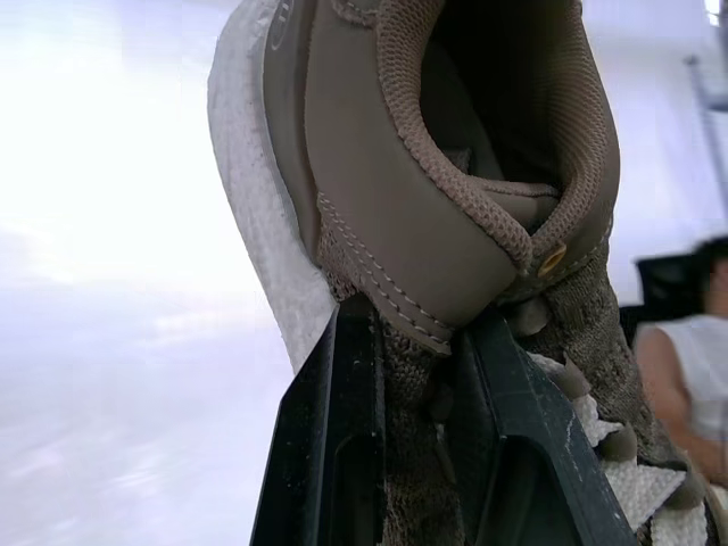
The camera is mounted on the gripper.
[request] I want to know how far the point at column 381, row 340 is from the camera. I need it in inches.
[reply] 3.0 inches
[request] Roughly how far is the point at column 633, row 511 from the point at column 297, row 423 in the actual scene, in inches?
[reply] 2.7 inches
[request] what's the real distance the point at column 480, row 464 to the point at column 381, row 340
I need it in inches.
[reply] 1.0 inches
[request] How far from the point at column 476, row 411 is the point at column 419, row 337, in inches?
[reply] 0.6 inches
[request] Estimate how far from the lens the point at column 476, row 411 is. I need it in inches.
[reply] 2.6 inches
